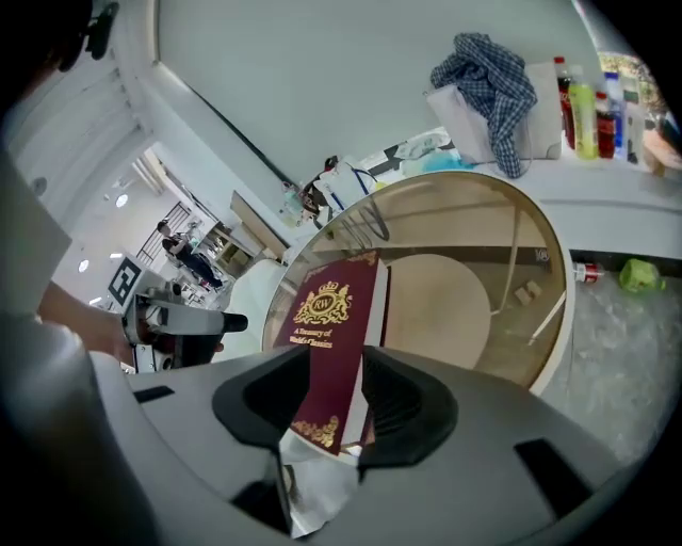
[request] Report the depth value at the spot at pixel (285,244). Tell me briefly.
[reply] Roughly 171 centimetres from the viewpoint.
[request] How much extra distance from the camera does the spot at pixel (301,183) have compared with the spot at pixel (304,155)? Tell me briefly.
[reply] Just about 16 centimetres.
[request] What's the camera's distance to the spot at pixel (278,207)? Tell me briefly.
[reply] Depth: 124 centimetres.
[request] Distance, the spot at pixel (260,198) to the spot at pixel (285,244)? Tell me briefly.
[reply] They're about 63 centimetres apart.
[request] Which of the spot at pixel (221,282) and the spot at pixel (260,198) is at the front, depth-wise? Tell me briefly.
[reply] The spot at pixel (260,198) is the nearer one.
[request] Does the spot at pixel (408,202) lie beyond 20 centimetres of the camera? Return a boolean.
[reply] true
